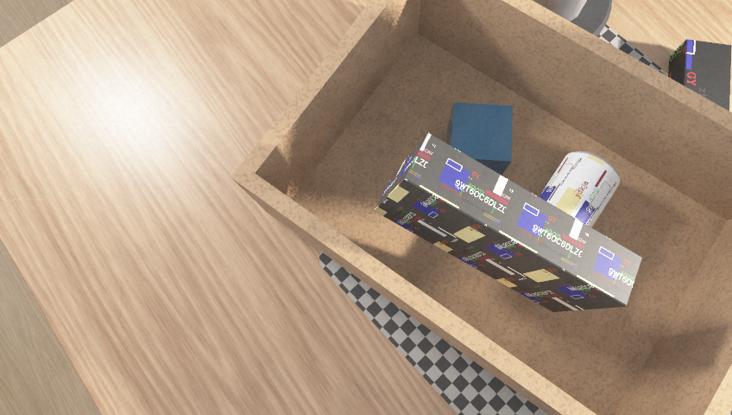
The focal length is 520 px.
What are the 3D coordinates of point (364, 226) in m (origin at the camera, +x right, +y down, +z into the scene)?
(-0.001, 0.019, 0.503)

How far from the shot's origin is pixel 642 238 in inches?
19.22

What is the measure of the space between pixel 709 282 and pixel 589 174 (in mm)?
139

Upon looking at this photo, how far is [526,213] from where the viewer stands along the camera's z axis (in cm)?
34.4

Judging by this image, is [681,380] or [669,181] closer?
[681,380]

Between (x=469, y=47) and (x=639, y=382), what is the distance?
34.5 centimetres

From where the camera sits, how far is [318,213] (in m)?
0.509

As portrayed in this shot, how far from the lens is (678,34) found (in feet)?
1.774

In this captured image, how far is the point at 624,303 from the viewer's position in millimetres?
343

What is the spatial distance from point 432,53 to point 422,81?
0.113 ft

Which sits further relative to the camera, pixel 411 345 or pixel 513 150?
pixel 513 150

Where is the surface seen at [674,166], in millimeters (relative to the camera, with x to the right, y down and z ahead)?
(280, -37, 468)

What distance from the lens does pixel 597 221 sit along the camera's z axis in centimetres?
49.4

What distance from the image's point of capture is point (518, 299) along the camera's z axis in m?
0.480

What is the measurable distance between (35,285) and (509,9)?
513 millimetres

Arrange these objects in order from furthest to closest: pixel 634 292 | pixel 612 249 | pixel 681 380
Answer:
pixel 634 292
pixel 681 380
pixel 612 249

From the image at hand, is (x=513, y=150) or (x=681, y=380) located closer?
(x=681, y=380)

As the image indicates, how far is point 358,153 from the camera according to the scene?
0.521 metres

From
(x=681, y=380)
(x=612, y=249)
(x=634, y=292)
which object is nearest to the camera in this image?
(x=612, y=249)

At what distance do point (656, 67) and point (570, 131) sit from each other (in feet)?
0.388

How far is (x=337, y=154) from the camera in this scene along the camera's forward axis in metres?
0.522

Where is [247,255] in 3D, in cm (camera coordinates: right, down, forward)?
(-11.7, 4.7, 50.7)

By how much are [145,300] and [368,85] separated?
0.302 metres
